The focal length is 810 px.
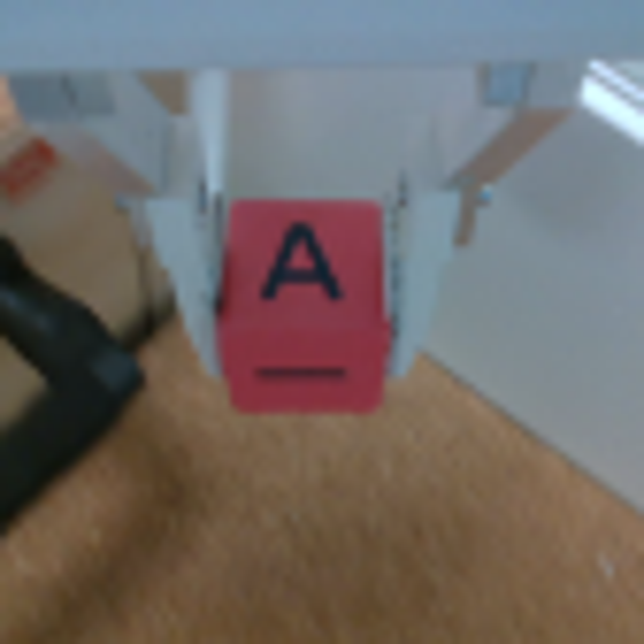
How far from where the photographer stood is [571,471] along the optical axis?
42.0cm

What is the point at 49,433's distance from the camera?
0.941ft

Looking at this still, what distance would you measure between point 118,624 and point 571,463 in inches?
9.27

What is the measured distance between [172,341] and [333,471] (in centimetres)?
10.8

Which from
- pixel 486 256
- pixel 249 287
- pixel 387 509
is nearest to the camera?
pixel 249 287

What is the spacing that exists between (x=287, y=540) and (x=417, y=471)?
74mm

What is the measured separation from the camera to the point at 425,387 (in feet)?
1.401

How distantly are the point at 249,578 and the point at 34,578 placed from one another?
0.320 ft

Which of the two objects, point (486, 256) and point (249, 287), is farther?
point (486, 256)

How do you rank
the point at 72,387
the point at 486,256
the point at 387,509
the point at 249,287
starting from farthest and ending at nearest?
the point at 387,509 → the point at 486,256 → the point at 72,387 → the point at 249,287

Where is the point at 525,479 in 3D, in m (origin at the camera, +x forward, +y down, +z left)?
(0.417, 0.081, -0.100)

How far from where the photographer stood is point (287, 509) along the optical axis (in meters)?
0.397

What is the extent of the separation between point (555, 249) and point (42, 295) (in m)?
0.200

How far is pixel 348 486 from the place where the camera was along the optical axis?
0.404 metres

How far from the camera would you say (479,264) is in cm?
35.8

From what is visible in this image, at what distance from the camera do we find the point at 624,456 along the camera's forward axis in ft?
1.296

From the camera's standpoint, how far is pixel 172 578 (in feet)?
1.245

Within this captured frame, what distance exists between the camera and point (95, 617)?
0.370m

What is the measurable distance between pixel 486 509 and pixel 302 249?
272mm

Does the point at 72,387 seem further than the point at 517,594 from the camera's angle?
No

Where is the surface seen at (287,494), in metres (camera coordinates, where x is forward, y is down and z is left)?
(0.400, 0.085, 0.021)

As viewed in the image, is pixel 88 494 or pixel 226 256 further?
pixel 88 494

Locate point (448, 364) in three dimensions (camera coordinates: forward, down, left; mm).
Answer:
(422, 22, -62)
